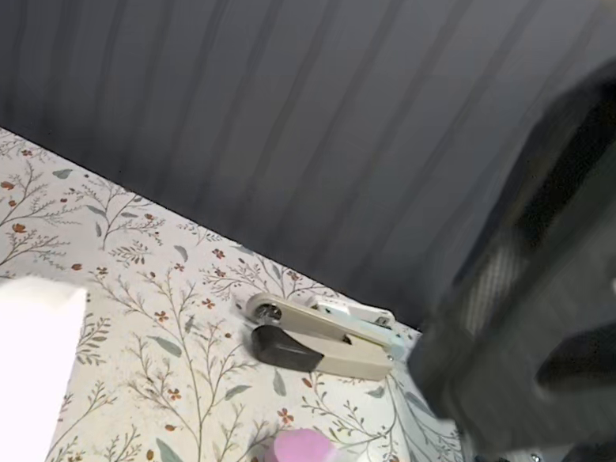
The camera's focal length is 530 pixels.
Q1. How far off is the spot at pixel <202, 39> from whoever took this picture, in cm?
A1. 62.2cm

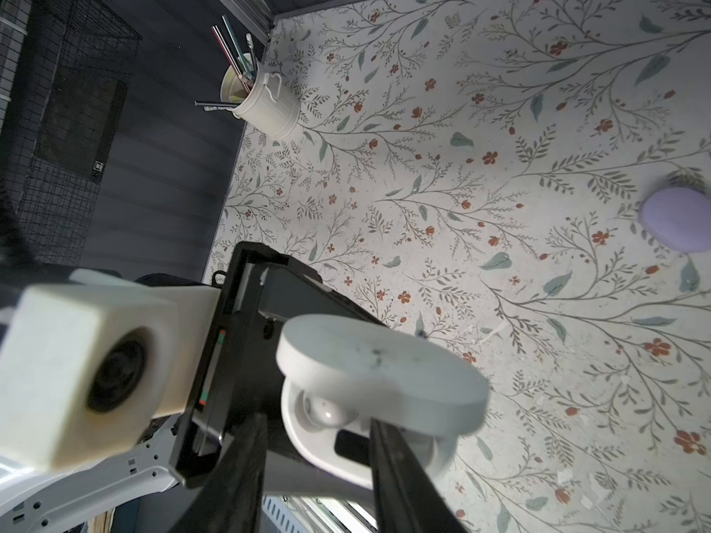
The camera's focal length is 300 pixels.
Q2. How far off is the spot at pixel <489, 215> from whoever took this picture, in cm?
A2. 39.7cm

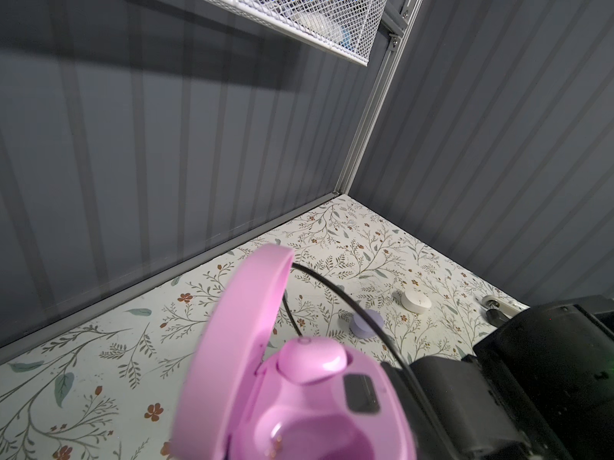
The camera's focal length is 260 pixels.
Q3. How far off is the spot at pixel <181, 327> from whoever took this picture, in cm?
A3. 36.8cm

